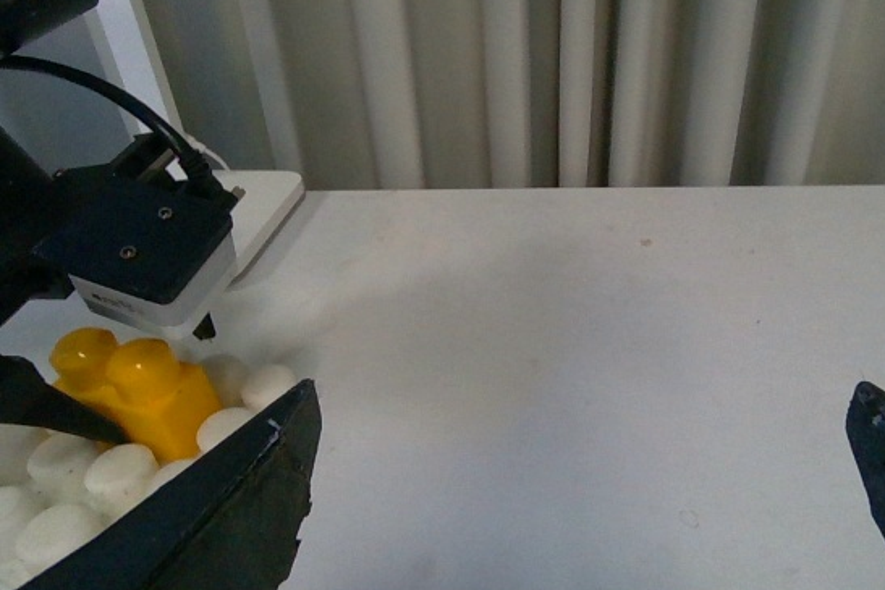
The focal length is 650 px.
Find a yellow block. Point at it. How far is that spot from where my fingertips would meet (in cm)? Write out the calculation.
Where the fingertips would meet: pixel (568, 398), depth: about 10.0 cm
Yellow block: pixel (156, 395), depth: about 25.6 cm
Ahead = object depth - fingertip depth = 25.6 - 10.0 = 15.6 cm
Right of the fingertips: about -15.3 cm
Down from the fingertips: about 3.4 cm
Straight-line distance = sqrt(ahead^2 + right^2 + down^2) = sqrt(15.6^2 + (-15.3)^2 + 3.4^2) = 22.1 cm
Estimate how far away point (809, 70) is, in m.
0.505
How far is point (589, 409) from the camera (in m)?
0.332
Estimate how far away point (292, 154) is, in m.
0.578
